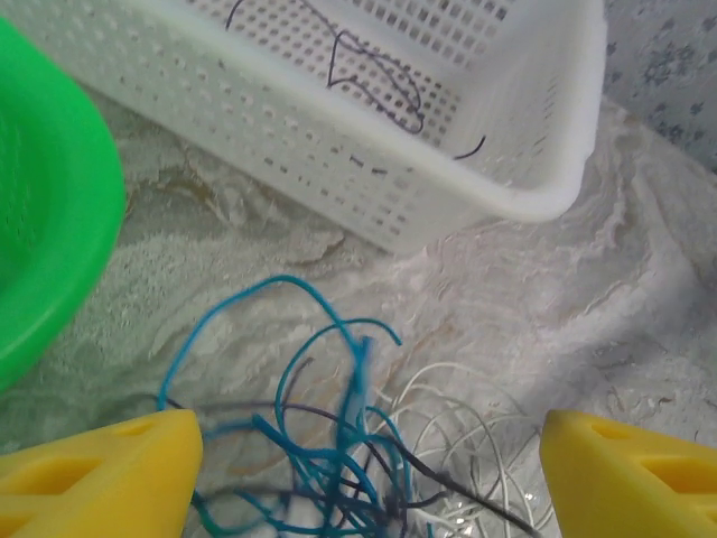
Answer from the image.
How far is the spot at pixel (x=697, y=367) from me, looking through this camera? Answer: 11.9 inches
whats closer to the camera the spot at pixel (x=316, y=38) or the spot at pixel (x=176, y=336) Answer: the spot at pixel (x=176, y=336)
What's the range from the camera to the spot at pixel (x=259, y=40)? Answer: 12.1 inches
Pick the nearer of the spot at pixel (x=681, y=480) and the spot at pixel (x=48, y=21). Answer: the spot at pixel (x=681, y=480)
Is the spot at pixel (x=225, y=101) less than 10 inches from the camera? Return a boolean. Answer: true
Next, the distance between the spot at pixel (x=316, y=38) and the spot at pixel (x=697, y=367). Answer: 14.3 inches
